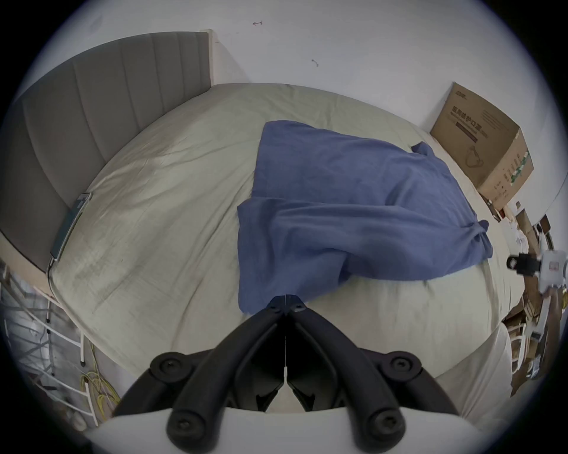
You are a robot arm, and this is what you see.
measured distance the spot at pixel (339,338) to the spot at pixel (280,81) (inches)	42.9
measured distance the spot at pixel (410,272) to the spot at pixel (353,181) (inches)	6.6
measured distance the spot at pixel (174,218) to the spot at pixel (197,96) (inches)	28.5
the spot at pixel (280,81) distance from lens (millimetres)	712
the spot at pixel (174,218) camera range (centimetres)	18.7
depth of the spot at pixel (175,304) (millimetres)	133
